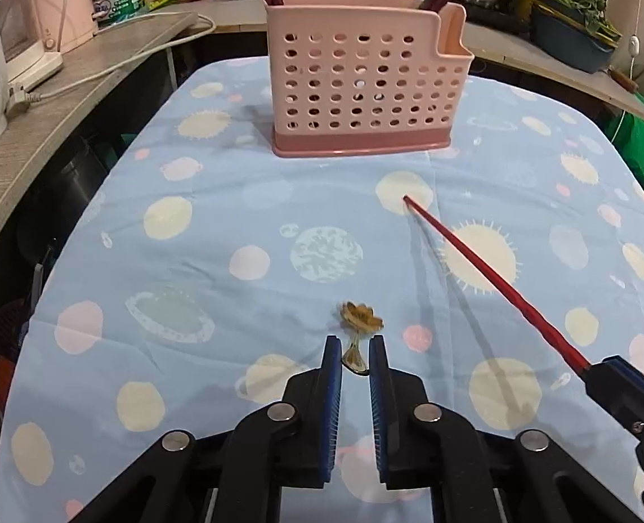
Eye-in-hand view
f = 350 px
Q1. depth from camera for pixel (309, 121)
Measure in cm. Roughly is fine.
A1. 29 cm

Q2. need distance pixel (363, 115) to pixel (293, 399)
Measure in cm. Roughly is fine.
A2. 27 cm

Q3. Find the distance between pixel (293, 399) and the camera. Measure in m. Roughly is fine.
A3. 0.09 m

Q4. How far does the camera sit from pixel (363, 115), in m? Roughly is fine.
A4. 0.29 m

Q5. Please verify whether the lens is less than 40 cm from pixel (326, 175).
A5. yep

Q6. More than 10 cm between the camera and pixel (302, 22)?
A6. yep

